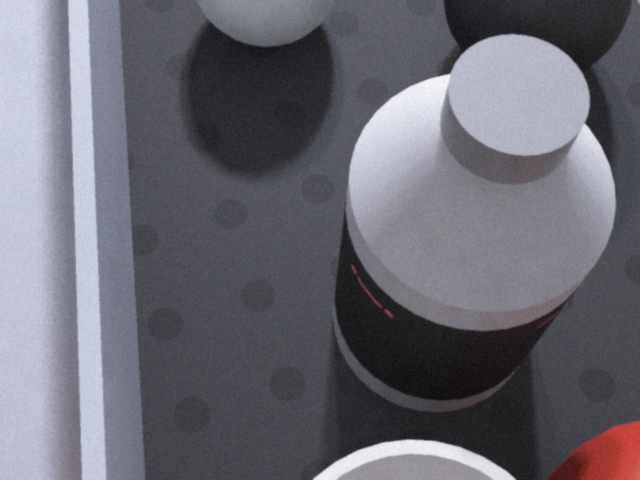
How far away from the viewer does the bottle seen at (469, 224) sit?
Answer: 8.7 in
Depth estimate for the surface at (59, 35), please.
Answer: 14.7 in
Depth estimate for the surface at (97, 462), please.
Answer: 9.3 in
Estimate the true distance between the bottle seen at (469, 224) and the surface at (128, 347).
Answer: 5.1 in
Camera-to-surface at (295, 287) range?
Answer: 13.3 in
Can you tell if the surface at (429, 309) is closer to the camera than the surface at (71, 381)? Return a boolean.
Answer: True
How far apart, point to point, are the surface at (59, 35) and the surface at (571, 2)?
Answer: 7.5 in
